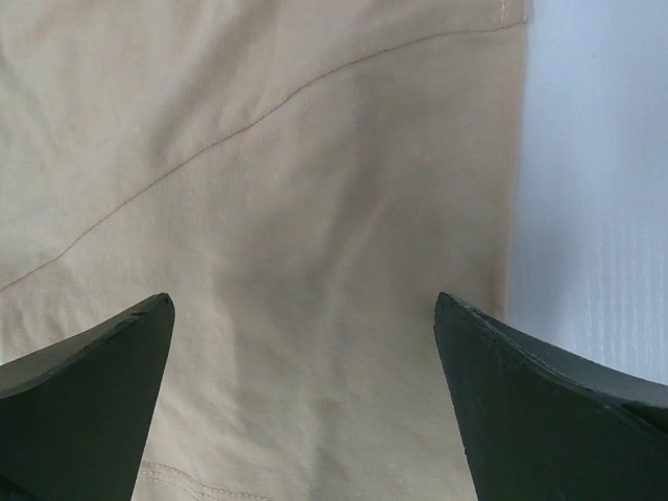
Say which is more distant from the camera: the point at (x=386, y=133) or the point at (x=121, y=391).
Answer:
The point at (x=386, y=133)
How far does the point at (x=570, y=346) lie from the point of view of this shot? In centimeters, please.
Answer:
14.8 centimetres
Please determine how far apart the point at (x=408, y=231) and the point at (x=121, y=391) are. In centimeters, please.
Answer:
10.0 centimetres
